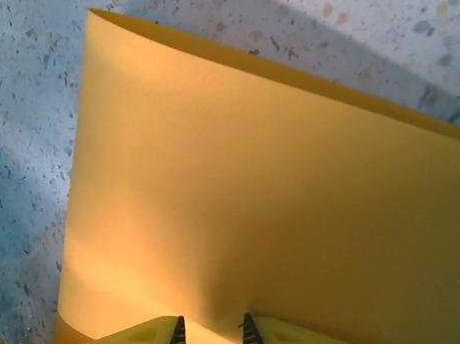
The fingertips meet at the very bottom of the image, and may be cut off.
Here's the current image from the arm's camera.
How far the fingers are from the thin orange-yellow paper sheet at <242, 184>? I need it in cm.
3.8cm
